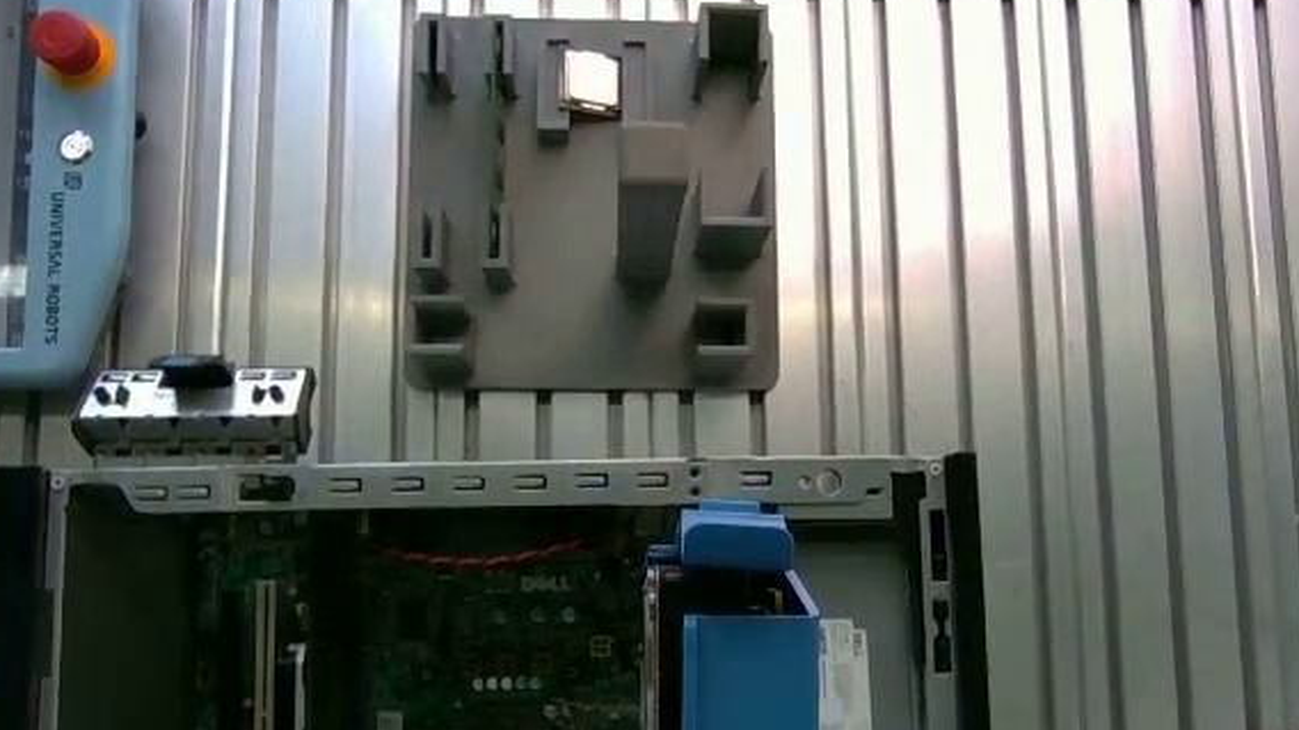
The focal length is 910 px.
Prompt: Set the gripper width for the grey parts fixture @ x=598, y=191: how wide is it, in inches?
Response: 8.0 inches

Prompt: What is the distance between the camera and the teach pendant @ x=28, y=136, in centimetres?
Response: 46.7 centimetres

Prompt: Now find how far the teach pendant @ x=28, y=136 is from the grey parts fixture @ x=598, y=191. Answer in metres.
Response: 0.298 metres

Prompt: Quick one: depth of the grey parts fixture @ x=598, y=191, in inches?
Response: 20.0 inches

